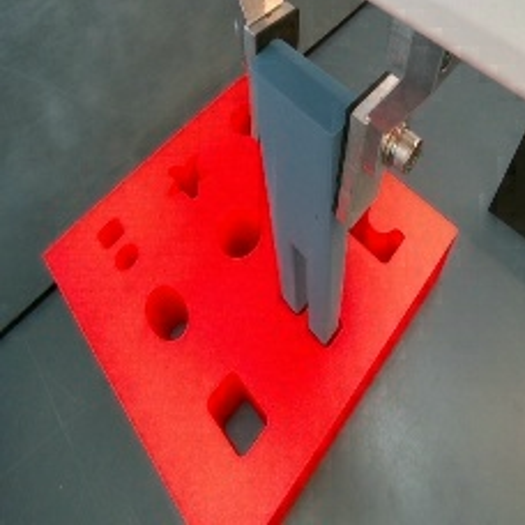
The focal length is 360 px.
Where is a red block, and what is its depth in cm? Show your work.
Pixel: (185, 240)
Edge pixels: (87, 216), (358, 394)
Span in pixels = √((358 - 87)² + (394 - 216)²) = 324 px
Actual span ≈ 23.4 cm
Depth = focal length × actual span / span in pixels = 360 × 23.4 / 324 = 26.0 cm
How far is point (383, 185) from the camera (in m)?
0.286
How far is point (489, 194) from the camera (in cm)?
33.5
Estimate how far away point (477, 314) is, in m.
0.287
